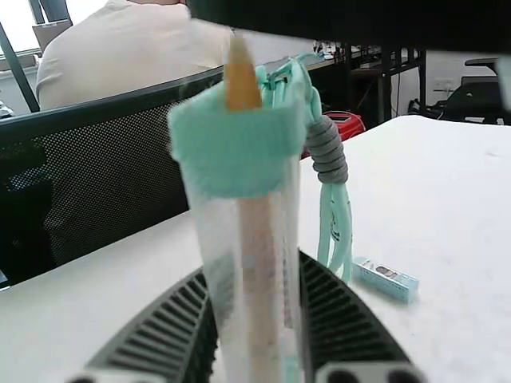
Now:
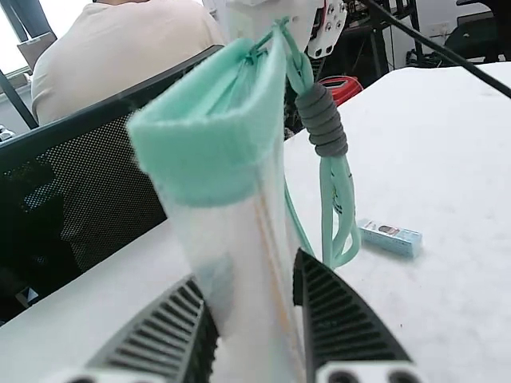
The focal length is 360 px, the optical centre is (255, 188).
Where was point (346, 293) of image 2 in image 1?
on the gripper
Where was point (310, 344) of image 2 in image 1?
on the gripper
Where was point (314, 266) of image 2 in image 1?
on the gripper
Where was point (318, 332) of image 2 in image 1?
on the gripper
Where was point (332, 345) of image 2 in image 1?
on the gripper
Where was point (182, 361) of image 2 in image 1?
on the gripper
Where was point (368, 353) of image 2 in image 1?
on the gripper
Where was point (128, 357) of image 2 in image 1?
on the gripper
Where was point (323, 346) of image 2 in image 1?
on the gripper
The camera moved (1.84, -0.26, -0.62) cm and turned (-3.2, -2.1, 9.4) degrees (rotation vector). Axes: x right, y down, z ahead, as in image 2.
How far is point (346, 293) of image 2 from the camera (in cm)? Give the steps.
Same point in image 1: it moves with the camera, so can't triangulate
Estimated depth ≈ 10.4 cm
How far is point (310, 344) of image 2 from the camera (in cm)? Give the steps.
Same point in image 1: it moves with the camera, so can't triangulate
Estimated depth ≈ 8.9 cm
